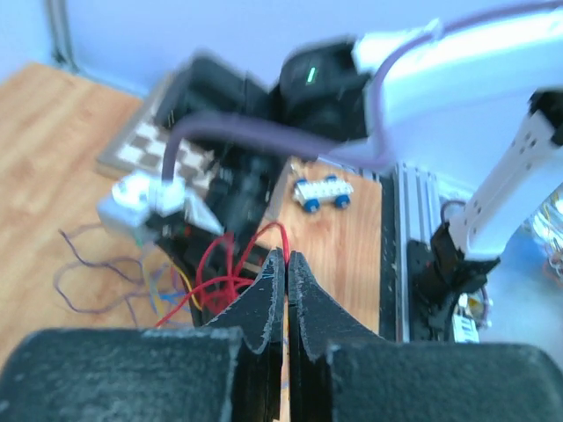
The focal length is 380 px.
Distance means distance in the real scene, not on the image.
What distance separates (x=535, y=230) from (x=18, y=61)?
1.058 meters

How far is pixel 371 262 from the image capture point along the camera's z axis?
0.630 meters

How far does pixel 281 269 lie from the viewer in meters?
0.121

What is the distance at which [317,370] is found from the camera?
43mm

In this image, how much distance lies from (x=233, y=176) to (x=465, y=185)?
0.680 metres

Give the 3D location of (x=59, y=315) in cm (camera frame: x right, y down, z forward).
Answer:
(-25.9, 12.2, 44.5)

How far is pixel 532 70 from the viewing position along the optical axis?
0.910 feet

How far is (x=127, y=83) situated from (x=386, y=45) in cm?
67.2

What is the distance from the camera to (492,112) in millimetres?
705

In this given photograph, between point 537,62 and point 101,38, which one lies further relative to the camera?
point 101,38

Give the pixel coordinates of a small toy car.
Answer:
(322, 192)

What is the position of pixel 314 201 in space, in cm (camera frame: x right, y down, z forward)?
(5.6, -1.6, 64.9)

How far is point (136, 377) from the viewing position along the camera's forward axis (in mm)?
32

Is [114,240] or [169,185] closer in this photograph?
[169,185]

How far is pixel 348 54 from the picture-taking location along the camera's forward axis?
0.296m

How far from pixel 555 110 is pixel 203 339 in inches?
16.61

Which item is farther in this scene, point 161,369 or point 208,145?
point 208,145

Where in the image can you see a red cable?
(218,274)

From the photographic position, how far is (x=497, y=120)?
2.343 ft
